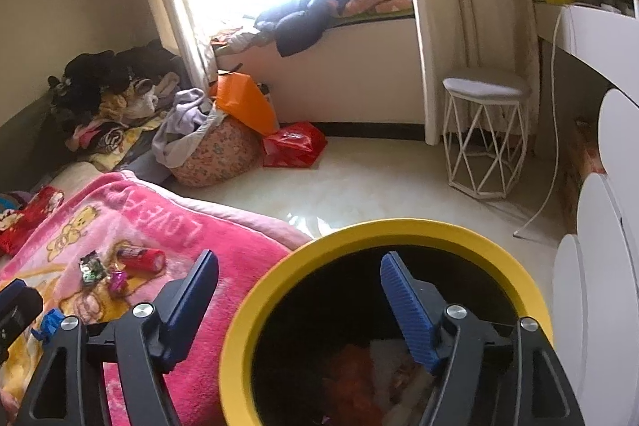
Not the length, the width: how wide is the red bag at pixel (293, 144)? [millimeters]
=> Close to 369 mm.
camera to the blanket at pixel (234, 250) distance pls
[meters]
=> About 0.331 m.
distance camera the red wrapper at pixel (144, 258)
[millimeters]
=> 342 mm or so.
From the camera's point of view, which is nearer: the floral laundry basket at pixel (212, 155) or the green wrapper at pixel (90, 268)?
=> The green wrapper is closer.
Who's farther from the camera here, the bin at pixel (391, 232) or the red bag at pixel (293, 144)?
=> The red bag is more distant.
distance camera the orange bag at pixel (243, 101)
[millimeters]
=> 1469 mm.
